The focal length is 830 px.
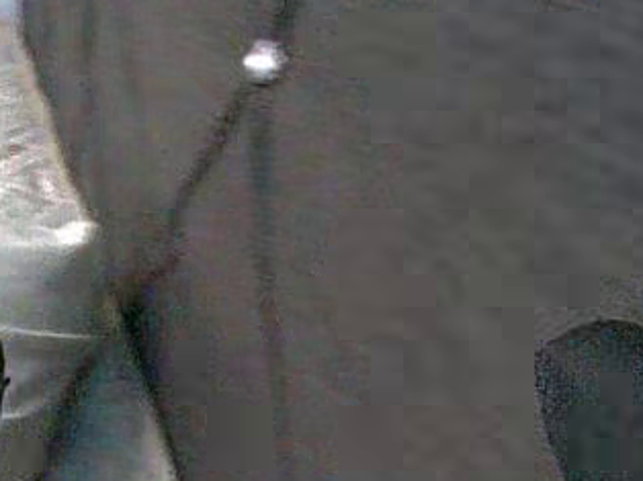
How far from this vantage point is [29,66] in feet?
3.698

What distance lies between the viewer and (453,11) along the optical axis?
21.1 cm

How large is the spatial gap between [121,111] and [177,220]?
0.158 meters

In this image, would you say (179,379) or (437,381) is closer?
(437,381)

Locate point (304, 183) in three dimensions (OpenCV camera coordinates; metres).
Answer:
(-0.007, -0.020, 0.305)

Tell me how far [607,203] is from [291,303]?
0.564ft

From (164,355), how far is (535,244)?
399mm

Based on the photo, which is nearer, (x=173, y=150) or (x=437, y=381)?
(x=437, y=381)

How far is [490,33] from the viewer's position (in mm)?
198

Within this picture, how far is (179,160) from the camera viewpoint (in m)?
0.461

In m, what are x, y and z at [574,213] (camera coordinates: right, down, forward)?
(0.051, -0.005, 0.178)

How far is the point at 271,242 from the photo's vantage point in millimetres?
338

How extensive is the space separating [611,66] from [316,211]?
142mm

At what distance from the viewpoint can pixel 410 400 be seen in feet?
0.802

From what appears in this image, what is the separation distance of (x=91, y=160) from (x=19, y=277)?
0.230 m

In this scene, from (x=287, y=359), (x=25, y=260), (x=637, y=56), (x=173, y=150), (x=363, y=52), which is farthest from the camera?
(x=25, y=260)

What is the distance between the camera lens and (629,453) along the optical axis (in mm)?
88

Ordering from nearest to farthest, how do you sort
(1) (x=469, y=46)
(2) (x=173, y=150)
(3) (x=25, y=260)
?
(1) (x=469, y=46)
(2) (x=173, y=150)
(3) (x=25, y=260)

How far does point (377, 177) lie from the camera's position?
0.828ft

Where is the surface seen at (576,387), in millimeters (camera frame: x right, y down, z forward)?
(29, 17, 99)

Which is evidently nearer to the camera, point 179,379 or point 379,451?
point 379,451

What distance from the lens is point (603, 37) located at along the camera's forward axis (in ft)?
0.549

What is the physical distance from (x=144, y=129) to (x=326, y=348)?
0.286 m
